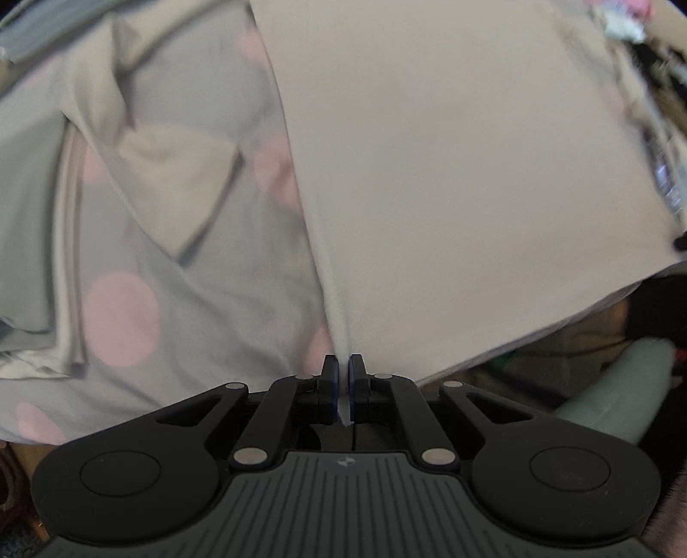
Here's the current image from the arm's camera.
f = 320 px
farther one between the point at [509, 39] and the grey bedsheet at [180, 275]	point at [509, 39]
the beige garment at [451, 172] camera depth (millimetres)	222
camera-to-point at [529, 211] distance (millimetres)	221
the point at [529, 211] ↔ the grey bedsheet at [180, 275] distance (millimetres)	270
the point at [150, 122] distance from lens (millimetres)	215
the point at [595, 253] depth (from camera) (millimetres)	217
